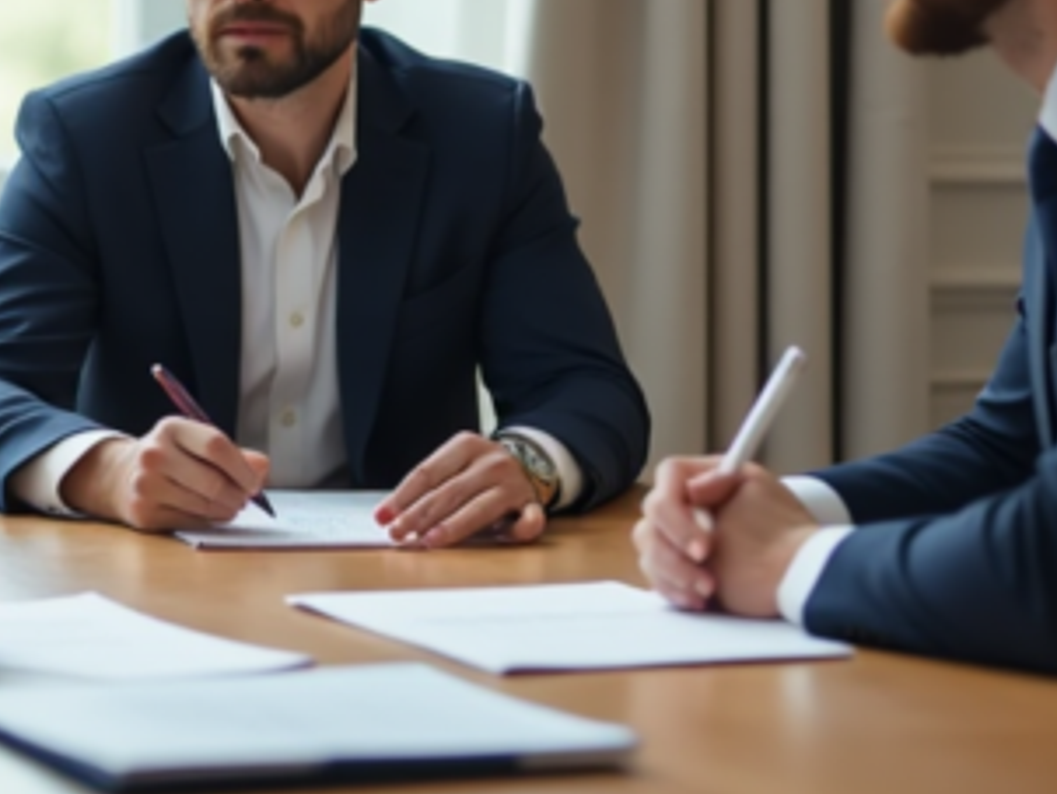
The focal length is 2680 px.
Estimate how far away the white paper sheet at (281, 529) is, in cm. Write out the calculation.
Edges: (176, 534), (387, 531)
Real span ≈ 17.2 cm
Apparent span = sqrt((387 - 176)^2 + (534 - 531)^2) = 211 px
Distance = focal length * real span / apparent span = 2680 * 17.2 / 211 = 218.5 cm
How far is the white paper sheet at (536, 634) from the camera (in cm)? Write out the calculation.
Edges: (291, 599), (848, 652)
Real span ≈ 36.8 cm
Apparent span = sqrt((848 - 291)^2 + (652 - 599)^2) = 560 px
Distance = focal length * real span / apparent span = 2680 * 36.8 / 560 = 176.1 cm
